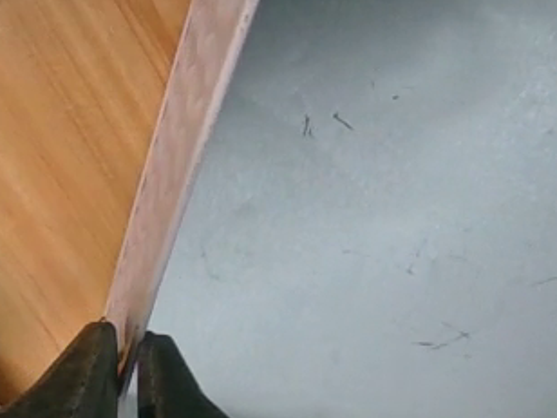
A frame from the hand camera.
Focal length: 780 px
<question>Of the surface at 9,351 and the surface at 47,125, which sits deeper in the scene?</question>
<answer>Seen from the camera, of the surface at 9,351 and the surface at 47,125 the further one is the surface at 9,351.</answer>
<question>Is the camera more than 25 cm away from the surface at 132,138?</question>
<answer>no</answer>
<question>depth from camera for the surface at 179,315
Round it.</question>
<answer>Along the camera's viewing axis, the surface at 179,315 is 20 cm out.</answer>
